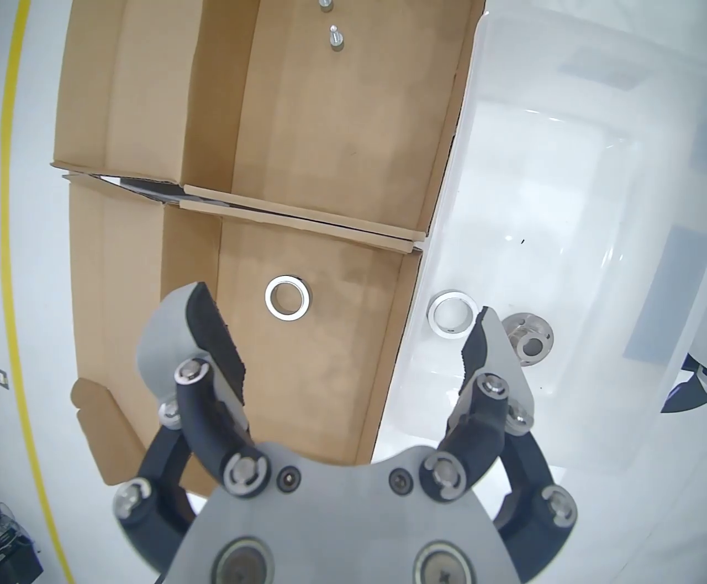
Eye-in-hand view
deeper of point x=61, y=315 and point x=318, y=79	Point x=61, y=315.
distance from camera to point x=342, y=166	26 centimeters.
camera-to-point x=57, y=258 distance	39 centimeters.
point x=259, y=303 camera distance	30 centimeters.
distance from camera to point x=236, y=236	29 centimeters.
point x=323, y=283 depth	29 centimeters.
